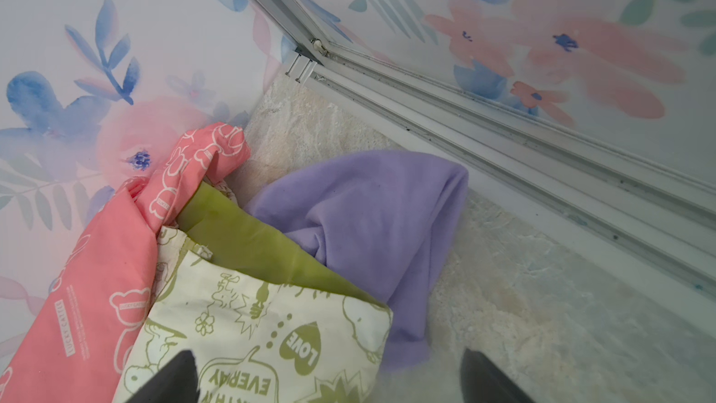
For the cream cloth at (247, 369) and the coral-pink cloth at (80, 298), the object farther from the fingertips of the gripper is the coral-pink cloth.
In this picture, the cream cloth at (247, 369) is positioned, with respect to the metal rail at (531, 156), to the left.
the on-screen vertical direction for getting the metal rail at (531, 156) to the coral-pink cloth at (80, 298) is down
